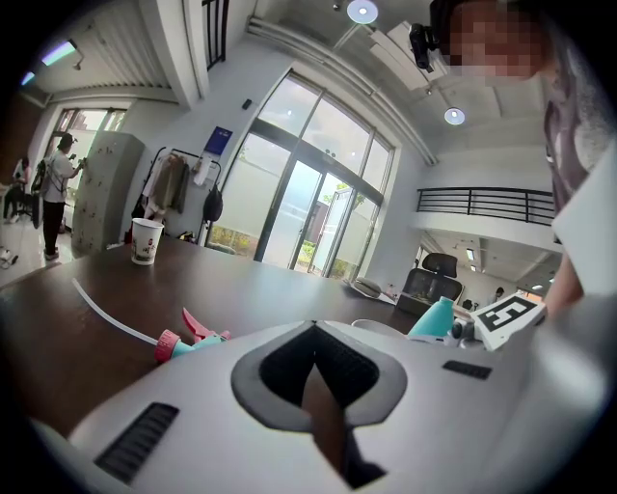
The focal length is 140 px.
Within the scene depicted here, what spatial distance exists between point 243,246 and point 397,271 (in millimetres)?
4162

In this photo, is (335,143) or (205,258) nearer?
(205,258)

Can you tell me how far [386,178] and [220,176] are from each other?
3.95 meters

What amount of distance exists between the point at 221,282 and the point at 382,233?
148.14 inches

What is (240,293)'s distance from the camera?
29.5cm

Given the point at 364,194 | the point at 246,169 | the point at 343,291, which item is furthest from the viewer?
the point at 364,194

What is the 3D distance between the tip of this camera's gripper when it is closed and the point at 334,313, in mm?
286

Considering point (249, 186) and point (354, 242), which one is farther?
point (354, 242)

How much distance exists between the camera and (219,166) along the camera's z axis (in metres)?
1.71

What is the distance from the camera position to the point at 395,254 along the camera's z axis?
12.459ft

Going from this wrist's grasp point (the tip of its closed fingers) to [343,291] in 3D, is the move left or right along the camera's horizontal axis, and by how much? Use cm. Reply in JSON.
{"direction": "right", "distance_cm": 13.0}

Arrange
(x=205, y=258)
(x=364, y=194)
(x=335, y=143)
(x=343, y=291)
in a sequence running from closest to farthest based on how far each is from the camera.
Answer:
1. (x=205, y=258)
2. (x=343, y=291)
3. (x=335, y=143)
4. (x=364, y=194)

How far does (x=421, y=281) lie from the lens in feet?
3.67

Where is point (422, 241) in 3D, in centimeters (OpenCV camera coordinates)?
(388.1, -21.1, 435.9)

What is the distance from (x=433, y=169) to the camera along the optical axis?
3.47m

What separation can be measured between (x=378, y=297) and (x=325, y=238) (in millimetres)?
2965

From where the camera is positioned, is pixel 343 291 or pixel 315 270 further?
pixel 315 270

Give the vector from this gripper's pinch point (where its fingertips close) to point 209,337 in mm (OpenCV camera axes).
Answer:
(-123, 48, 19)

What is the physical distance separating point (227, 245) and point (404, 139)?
208.51 inches

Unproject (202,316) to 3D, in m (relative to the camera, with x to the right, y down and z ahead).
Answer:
(-0.164, 0.105, 0.179)

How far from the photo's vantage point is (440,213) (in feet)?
10.12

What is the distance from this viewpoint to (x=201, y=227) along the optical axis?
1712 millimetres

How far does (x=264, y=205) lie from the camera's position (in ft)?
8.42

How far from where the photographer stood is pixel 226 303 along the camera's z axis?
0.24 meters

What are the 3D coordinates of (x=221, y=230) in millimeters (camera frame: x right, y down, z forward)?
(-1605, -315, 2346)

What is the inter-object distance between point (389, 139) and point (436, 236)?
11.164ft

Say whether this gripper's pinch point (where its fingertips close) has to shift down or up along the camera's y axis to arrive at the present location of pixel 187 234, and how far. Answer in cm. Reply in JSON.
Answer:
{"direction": "up", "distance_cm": 23.5}
